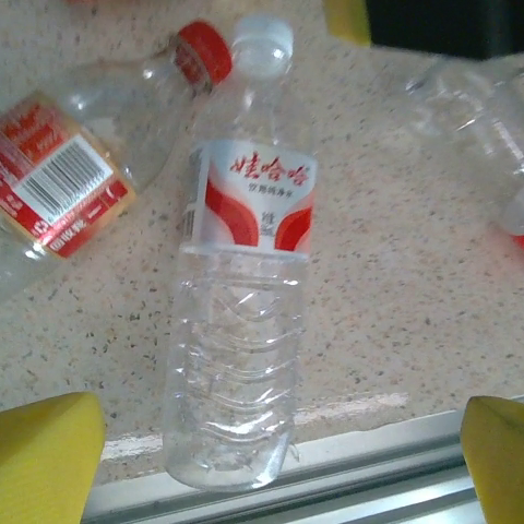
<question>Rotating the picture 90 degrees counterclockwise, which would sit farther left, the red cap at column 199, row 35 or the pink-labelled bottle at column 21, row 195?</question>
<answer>the red cap</answer>
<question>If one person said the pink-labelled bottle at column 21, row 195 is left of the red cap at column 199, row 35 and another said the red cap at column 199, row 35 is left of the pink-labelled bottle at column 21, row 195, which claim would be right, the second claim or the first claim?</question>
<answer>the first claim</answer>
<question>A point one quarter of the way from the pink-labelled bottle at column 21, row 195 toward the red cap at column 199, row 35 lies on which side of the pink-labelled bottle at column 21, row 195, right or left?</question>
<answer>right</answer>
